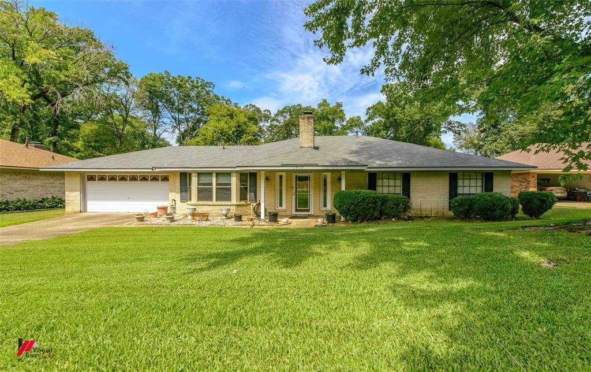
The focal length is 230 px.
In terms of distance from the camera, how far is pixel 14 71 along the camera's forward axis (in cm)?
1792

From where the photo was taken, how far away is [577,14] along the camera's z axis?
5.47 meters

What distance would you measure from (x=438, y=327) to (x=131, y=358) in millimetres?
2963

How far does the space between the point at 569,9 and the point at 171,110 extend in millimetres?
39936

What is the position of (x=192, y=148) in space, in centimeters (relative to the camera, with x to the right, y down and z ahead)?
(-759, -274, 1675)

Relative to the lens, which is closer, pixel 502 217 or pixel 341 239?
pixel 341 239

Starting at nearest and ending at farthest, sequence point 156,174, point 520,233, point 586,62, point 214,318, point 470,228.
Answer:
1. point 214,318
2. point 586,62
3. point 520,233
4. point 470,228
5. point 156,174

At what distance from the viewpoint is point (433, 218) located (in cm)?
1059

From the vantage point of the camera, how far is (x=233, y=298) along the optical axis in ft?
10.0

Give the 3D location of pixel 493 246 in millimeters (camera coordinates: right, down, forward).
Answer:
(4259, 1312, 4898)

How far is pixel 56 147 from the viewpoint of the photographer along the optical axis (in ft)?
76.5

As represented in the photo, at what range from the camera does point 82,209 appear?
13.0 metres

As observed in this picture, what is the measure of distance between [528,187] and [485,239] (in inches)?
614

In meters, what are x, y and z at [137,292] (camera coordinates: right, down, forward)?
(-2.27, 1.53, 3.26)

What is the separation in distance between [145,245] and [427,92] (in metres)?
8.83

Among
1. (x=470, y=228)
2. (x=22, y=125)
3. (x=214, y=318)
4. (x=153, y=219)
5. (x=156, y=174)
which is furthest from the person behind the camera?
(x=22, y=125)

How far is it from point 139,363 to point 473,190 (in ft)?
44.8

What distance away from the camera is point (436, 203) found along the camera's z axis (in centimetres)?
1115

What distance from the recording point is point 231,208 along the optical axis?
1150 centimetres

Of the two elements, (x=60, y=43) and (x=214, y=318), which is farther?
(x=60, y=43)

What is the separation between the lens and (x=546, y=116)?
18719mm

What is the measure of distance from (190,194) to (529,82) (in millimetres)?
12912

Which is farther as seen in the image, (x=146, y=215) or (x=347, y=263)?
(x=146, y=215)
